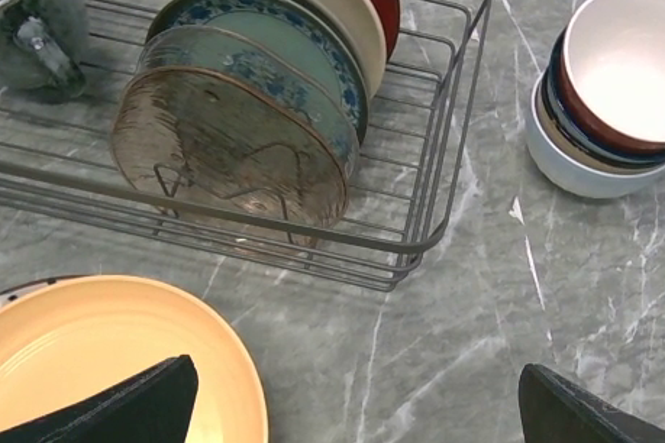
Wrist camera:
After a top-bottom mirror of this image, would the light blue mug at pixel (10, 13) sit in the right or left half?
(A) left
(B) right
(A) left
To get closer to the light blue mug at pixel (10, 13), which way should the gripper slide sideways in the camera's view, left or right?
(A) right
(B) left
(B) left
